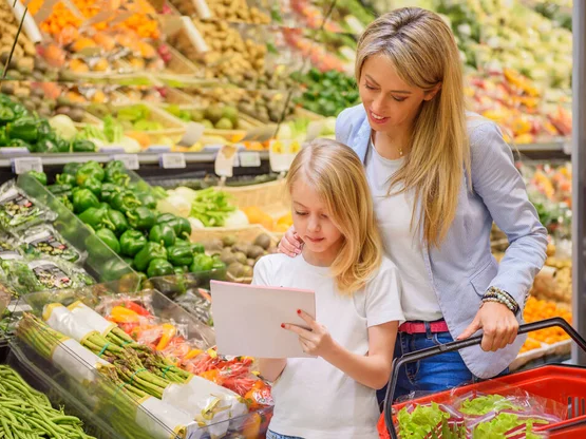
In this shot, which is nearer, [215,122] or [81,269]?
[81,269]

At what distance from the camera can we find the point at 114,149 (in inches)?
182

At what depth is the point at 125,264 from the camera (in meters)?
3.77

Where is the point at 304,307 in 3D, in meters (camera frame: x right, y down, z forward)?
(0.03, 0.23, 2.03)

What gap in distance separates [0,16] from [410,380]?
116 inches

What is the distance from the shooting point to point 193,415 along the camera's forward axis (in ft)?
8.79

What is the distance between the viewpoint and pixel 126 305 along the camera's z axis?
11.6ft

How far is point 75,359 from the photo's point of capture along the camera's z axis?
2912mm

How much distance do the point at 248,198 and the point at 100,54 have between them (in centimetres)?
130

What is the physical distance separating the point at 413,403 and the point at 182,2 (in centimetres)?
327

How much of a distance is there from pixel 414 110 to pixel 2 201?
8.26ft

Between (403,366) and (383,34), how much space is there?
100cm

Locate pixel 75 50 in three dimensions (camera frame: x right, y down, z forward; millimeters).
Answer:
(-1228, -957, 4371)

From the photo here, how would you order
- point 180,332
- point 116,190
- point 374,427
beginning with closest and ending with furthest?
1. point 374,427
2. point 180,332
3. point 116,190

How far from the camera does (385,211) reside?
236 centimetres

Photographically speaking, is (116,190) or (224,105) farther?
(224,105)

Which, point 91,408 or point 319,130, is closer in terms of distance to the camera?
point 91,408

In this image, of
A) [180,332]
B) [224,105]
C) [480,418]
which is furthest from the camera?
[224,105]

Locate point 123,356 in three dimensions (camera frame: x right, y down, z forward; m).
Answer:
(-0.66, 0.53, 3.00)

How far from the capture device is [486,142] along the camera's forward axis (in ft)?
7.49

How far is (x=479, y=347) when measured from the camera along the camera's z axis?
2350mm

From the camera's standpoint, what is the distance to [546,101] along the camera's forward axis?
21.5 feet

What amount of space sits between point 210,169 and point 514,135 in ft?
8.92
